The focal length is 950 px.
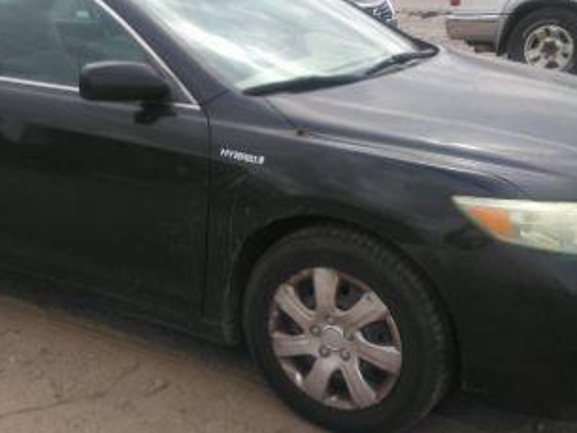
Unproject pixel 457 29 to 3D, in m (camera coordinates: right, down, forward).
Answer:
(1.76, -1.96, 9.95)

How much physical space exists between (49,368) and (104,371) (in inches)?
9.2

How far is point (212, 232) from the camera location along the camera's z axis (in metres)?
3.33

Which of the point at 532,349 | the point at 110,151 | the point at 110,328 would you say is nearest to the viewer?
the point at 532,349

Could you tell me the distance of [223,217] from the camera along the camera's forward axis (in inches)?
129

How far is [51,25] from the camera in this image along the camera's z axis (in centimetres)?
377

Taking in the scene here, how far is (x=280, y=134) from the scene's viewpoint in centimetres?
318

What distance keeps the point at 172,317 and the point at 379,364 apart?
85 cm

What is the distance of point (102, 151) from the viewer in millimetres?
3501

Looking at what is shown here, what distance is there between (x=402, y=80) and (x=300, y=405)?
1.33m

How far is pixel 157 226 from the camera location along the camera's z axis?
11.3ft

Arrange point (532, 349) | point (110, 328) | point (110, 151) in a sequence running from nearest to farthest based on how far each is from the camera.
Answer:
1. point (532, 349)
2. point (110, 151)
3. point (110, 328)

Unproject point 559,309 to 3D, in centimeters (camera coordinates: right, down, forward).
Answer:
(79, 27, 285)

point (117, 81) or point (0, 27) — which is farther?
point (0, 27)

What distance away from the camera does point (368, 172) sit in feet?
9.89

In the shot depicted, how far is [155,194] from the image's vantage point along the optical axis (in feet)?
11.2

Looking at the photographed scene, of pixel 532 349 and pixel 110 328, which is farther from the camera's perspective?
pixel 110 328

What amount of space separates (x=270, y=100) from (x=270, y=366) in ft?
3.08

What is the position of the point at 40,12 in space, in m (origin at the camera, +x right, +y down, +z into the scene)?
(-1.02, -0.84, 3.80)

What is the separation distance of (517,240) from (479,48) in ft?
27.3

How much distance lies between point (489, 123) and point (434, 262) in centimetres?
62

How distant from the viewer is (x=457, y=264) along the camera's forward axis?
2899mm

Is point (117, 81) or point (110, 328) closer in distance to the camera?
point (117, 81)
